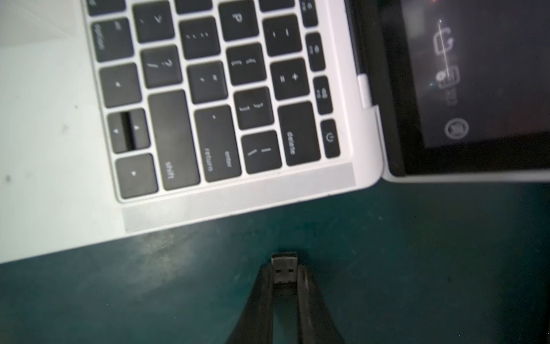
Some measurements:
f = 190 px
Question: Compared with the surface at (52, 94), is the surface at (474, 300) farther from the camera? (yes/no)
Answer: Yes.

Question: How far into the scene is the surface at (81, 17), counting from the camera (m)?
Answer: The surface at (81, 17) sits about 0.083 meters away.

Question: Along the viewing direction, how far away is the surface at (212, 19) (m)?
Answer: Roughly 0.084 meters.

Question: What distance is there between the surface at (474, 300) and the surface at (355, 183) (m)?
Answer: Approximately 0.101 meters.

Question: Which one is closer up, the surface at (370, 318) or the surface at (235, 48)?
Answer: Looks like the surface at (235, 48).

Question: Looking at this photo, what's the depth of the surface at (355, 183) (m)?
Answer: I'd estimate 0.092 meters.

